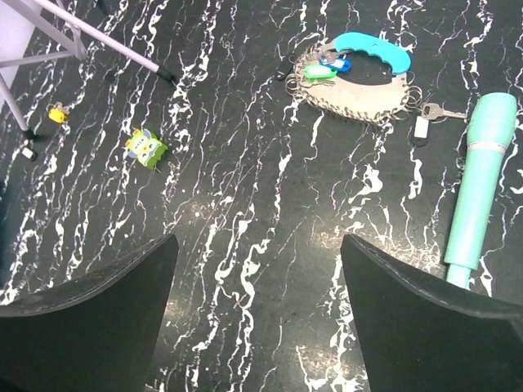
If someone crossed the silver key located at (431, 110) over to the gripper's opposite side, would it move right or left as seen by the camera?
left
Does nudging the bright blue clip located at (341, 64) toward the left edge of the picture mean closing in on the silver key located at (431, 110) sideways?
no
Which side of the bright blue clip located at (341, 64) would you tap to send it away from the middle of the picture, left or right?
left
